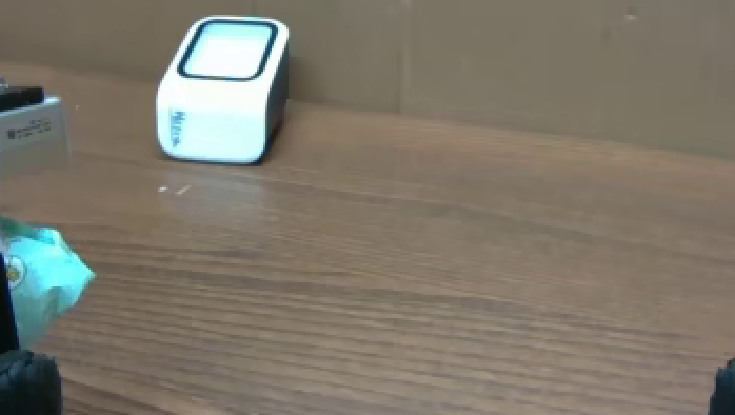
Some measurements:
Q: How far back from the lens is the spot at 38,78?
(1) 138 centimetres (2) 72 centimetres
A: 2
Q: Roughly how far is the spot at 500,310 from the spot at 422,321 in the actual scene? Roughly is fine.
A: 5 centimetres
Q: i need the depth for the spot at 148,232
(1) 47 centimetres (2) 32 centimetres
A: 1
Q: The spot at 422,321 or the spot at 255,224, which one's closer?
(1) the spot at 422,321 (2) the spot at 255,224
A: 1
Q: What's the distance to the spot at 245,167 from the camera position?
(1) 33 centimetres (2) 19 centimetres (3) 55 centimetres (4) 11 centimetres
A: 3
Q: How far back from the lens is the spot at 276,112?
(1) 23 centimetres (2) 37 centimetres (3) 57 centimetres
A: 3
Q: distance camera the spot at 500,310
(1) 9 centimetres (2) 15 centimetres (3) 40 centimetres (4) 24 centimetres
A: 3
